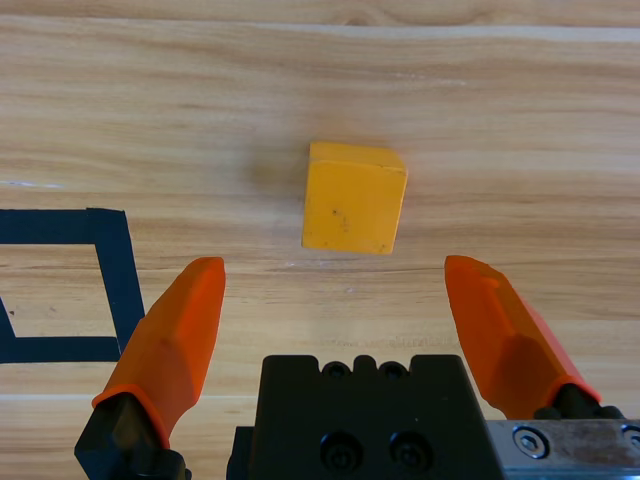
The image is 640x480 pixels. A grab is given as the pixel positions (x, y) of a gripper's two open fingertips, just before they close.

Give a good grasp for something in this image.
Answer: [[282, 181], [410, 195]]

